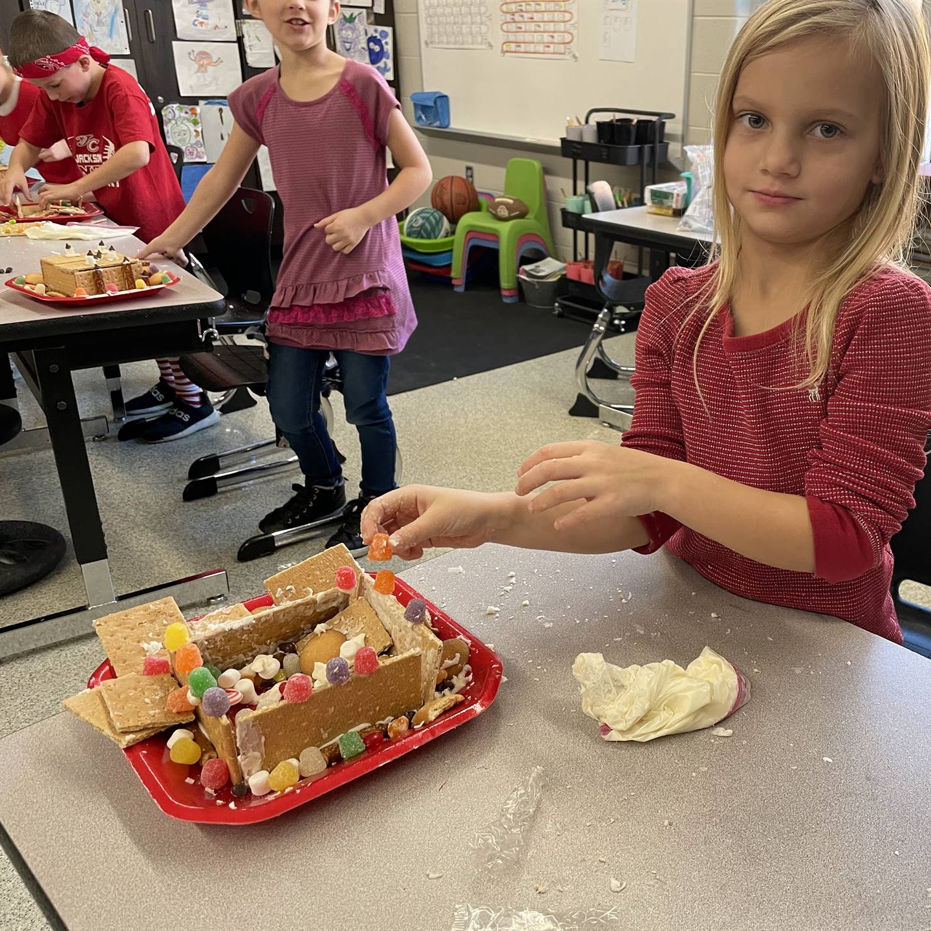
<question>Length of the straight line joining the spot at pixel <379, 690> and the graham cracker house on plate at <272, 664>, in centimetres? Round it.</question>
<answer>9 cm.</answer>
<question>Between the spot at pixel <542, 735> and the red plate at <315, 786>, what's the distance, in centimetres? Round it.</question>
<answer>18 cm.</answer>
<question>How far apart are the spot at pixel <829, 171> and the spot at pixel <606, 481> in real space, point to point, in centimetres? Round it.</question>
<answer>32 cm.</answer>
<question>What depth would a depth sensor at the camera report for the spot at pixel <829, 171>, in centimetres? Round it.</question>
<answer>114 cm.</answer>
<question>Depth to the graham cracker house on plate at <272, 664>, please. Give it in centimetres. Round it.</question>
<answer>108 cm.</answer>
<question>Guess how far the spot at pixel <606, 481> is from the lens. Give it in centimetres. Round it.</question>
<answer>111 cm.</answer>
